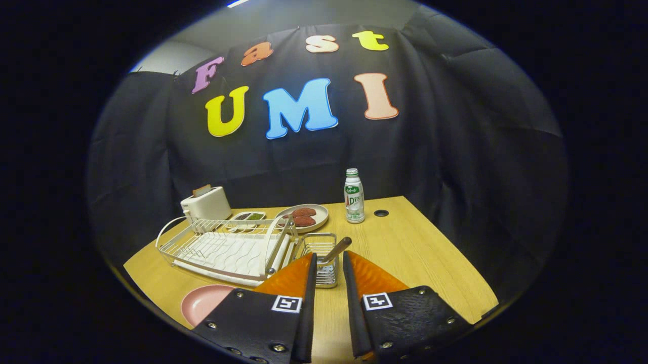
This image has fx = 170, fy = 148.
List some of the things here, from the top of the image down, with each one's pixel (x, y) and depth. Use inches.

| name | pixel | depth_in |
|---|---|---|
| colorful foam letter | [313, 97] | 25.4 |
| colorful foam letter | [379, 106] | 25.1 |
| colorful foam letter | [215, 127] | 27.6 |
| white bottle | [353, 191] | 19.5 |
| white toaster | [213, 204] | 22.8 |
| white plate | [321, 216] | 23.7 |
| metal dish rack | [321, 244] | 16.8 |
| metal dish rack | [244, 253] | 15.5 |
| white tray | [234, 258] | 14.3 |

